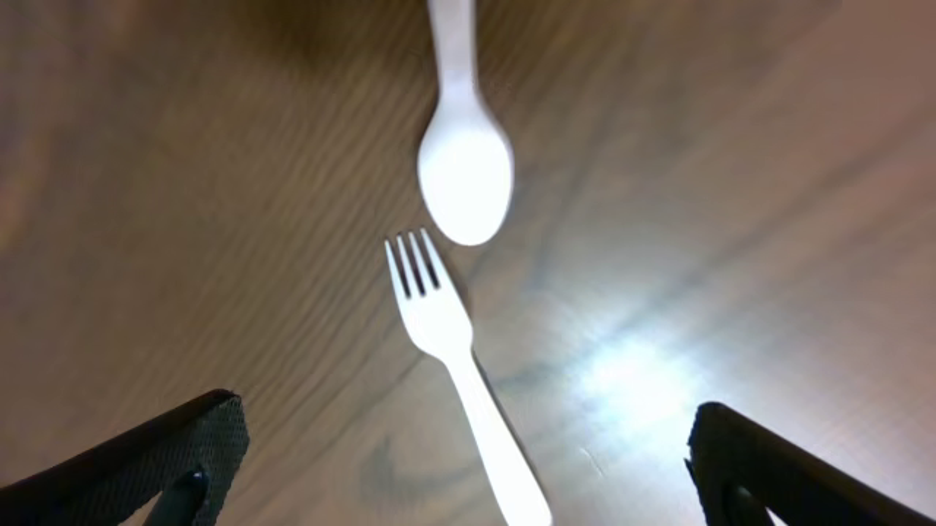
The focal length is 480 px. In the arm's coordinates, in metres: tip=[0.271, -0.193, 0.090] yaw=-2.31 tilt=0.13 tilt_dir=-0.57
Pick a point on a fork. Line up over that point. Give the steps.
Fork: at (436, 322)
Spot straight below the gripper: (470, 274)
Error right in the image ≈ -0.014 m
Error up in the image ≈ -0.018 m
Image right, in the arm's axes = (cos(yaw), sin(yaw)) = (cos(-2.31), sin(-2.31)) = (-0.674, -0.739)
Image up, in the arm's axes = (-sin(yaw), cos(yaw)) = (0.739, -0.674)
Move = error right * image right + error up * image up = -0.014 * (-0.674, -0.739) + (-0.018) * (0.739, -0.674) = (-0.004, 0.022) m
New position = tip + move = (0.271, -0.193) + (-0.004, 0.022) = (0.267, -0.171) m
Length of the move = sqrt((-0.004)^2 + 0.022^2) = 0.022 m
Lined up already (within 0.02 m)? 0.022 >= 0.02, so no
